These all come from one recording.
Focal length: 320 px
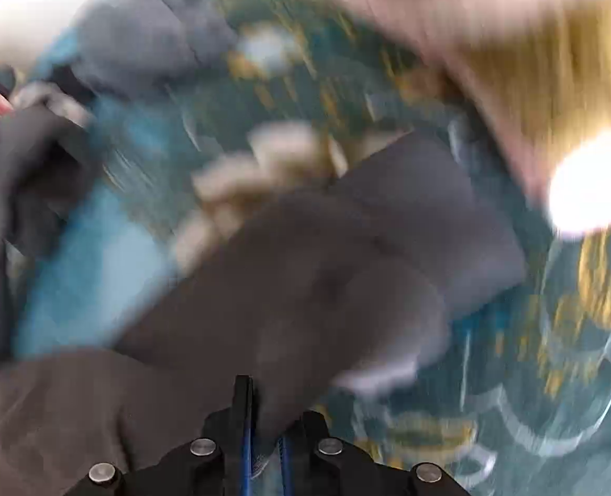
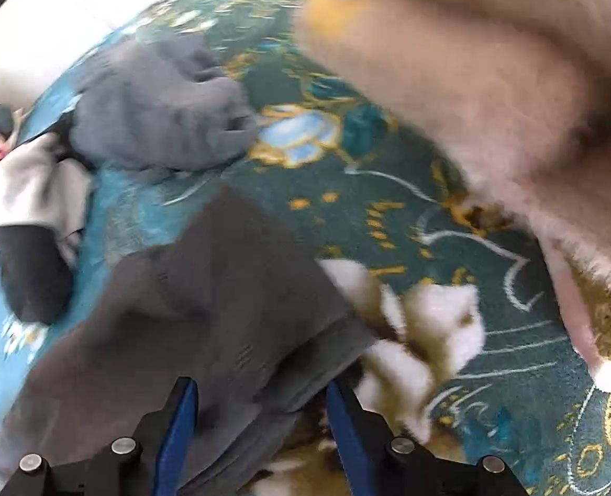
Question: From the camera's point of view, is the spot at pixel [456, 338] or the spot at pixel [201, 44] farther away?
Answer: Comparing how far the spot at pixel [201, 44] and the spot at pixel [456, 338] are from the camera, the farther is the spot at pixel [201, 44].

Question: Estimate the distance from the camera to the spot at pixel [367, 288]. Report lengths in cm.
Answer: Looking through the camera, the spot at pixel [367, 288] is about 16.2 cm away.

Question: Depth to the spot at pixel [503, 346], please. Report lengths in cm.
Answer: The distance from the camera to the spot at pixel [503, 346] is 12.7 cm.

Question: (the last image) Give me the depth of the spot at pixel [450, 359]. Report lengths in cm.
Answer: The z-distance from the camera to the spot at pixel [450, 359] is 13.3 cm.

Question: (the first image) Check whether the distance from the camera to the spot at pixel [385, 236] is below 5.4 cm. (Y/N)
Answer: N

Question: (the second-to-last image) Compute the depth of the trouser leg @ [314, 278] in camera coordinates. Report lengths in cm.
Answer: Judging by eye, the trouser leg @ [314, 278] is 13.4 cm from the camera.

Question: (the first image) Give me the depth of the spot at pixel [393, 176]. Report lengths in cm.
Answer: The spot at pixel [393, 176] lies at roughly 13.8 cm from the camera.

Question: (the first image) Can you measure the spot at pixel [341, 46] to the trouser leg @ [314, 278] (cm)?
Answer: distance from the spot at pixel [341, 46] to the trouser leg @ [314, 278] is roughly 17.2 cm

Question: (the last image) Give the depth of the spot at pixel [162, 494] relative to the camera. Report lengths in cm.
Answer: The z-distance from the camera to the spot at pixel [162, 494] is 5.4 cm.

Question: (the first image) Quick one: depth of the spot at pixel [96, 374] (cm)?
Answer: The z-distance from the camera to the spot at pixel [96, 374] is 17.5 cm.

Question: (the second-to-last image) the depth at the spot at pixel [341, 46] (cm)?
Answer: The spot at pixel [341, 46] lies at roughly 19.6 cm from the camera.

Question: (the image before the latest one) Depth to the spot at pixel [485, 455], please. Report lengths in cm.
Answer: From the lens, the spot at pixel [485, 455] is about 9.6 cm away.

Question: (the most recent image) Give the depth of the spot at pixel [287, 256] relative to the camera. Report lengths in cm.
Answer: The z-distance from the camera to the spot at pixel [287, 256] is 14.8 cm.

